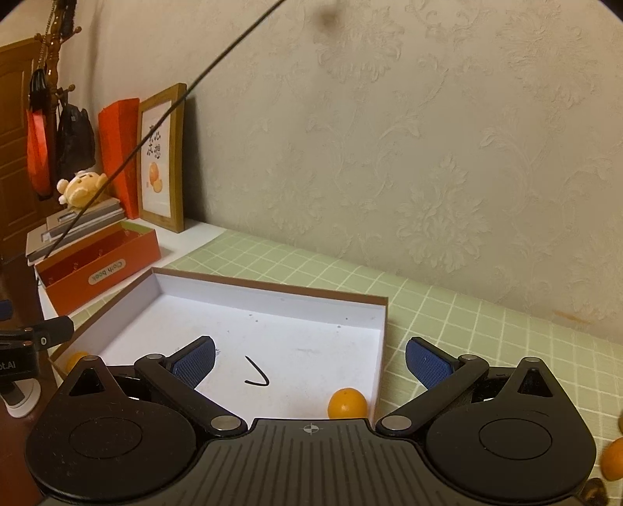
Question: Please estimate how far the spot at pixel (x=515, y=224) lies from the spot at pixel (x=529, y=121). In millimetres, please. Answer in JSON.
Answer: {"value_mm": 138}

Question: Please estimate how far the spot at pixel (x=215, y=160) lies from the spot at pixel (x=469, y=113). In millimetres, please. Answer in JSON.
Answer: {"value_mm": 513}

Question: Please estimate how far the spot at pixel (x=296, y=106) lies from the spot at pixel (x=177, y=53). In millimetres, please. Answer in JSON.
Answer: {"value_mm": 415}

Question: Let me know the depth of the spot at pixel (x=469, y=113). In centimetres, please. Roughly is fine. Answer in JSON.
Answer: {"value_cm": 29}

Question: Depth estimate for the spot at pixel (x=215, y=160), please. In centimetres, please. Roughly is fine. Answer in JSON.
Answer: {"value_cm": 59}

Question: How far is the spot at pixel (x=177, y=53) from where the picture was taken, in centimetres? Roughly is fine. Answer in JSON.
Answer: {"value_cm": 52}

